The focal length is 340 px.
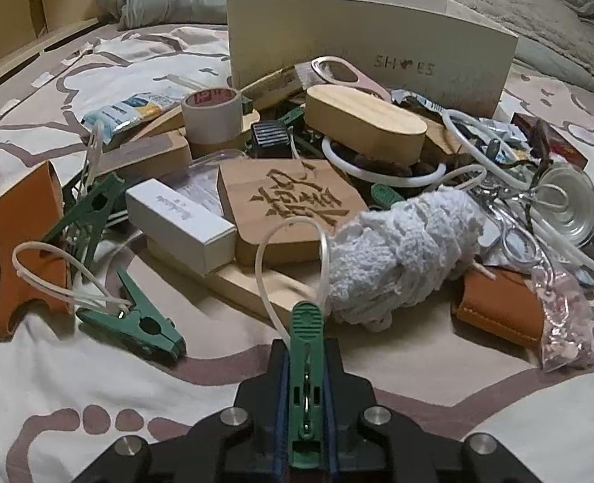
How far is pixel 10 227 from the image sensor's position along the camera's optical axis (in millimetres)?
137

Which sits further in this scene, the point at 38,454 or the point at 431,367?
the point at 431,367

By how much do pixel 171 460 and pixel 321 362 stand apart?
0.179ft

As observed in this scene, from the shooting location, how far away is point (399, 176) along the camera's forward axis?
0.187 metres

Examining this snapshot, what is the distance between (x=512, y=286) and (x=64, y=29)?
120.4cm

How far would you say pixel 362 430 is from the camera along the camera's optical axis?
68 mm

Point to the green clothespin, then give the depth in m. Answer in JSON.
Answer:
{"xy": [306, 386], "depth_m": 0.094}

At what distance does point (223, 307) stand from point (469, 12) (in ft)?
1.655

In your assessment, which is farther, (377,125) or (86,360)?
(377,125)

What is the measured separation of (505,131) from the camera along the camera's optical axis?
266mm

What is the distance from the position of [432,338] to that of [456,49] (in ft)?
0.987

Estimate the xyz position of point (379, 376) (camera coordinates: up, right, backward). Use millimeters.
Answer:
(-52, 32, -122)

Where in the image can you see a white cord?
(325, 265)

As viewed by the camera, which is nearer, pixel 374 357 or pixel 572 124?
pixel 374 357

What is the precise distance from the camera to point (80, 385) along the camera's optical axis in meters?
0.105

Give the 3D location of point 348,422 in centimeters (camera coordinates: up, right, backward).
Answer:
(-4.2, 1.2, -7.2)

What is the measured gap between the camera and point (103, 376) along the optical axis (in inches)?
4.39

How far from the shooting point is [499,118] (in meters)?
0.340

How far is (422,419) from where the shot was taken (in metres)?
0.107
